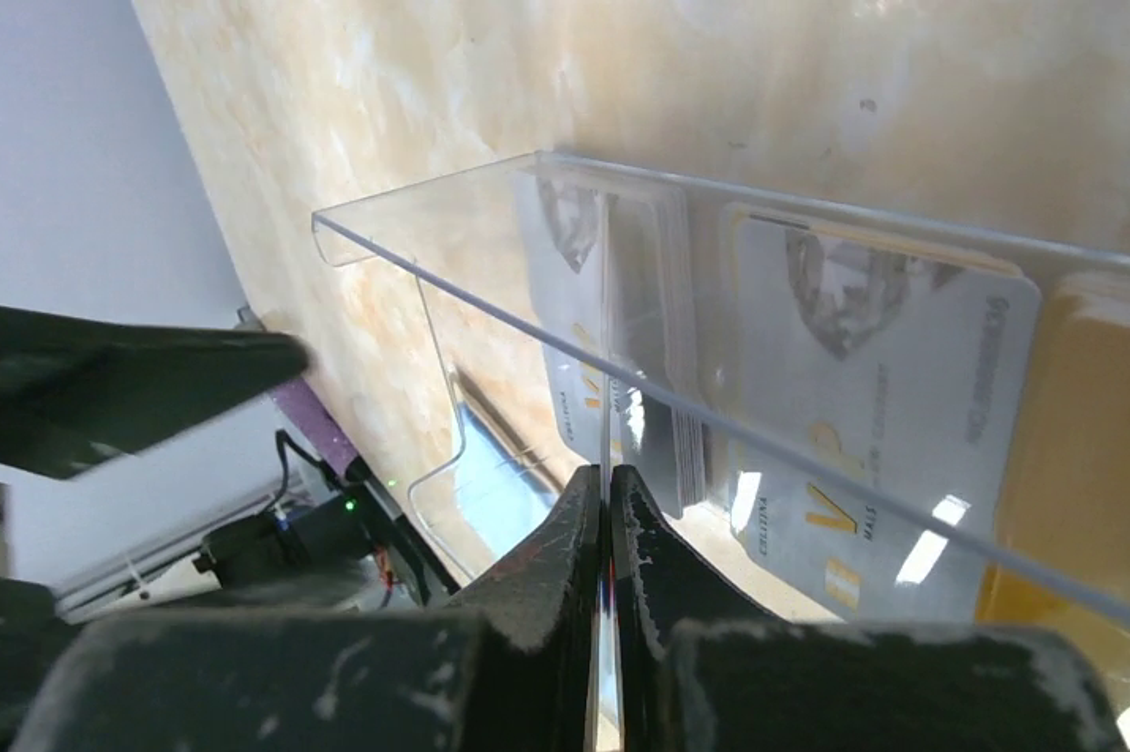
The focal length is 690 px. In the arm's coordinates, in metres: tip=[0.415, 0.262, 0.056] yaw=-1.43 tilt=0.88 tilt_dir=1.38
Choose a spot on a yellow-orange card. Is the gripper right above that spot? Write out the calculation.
Yellow-orange card: pixel (1129, 460)
Going straight down, the gripper lands at: (696, 427)
Gap right in the image ≈ 0.078 m
Gap up in the image ≈ 0.037 m (as if seen from straight overhead; perspective puts the point's pixel below the landing spot)
Image right, in the arm's axes = (cos(yaw), sin(yaw)) = (cos(-1.43), sin(-1.43)) = (0.140, -0.990)
Image up, in the arm's axes = (-sin(yaw), cos(yaw)) = (0.990, 0.140)
Move = gap right × image right + gap up × image up = 0.078 × (0.140, -0.990) + 0.037 × (0.990, 0.140) = (0.048, -0.072) m
New position = tip + move = (0.415, 0.262) + (0.048, -0.072) = (0.463, 0.190) m
Length of the move = √(0.048² + (-0.072)²) = 0.087 m
Lined up (within 0.02 m)? 0.087 ≥ 0.02, so no
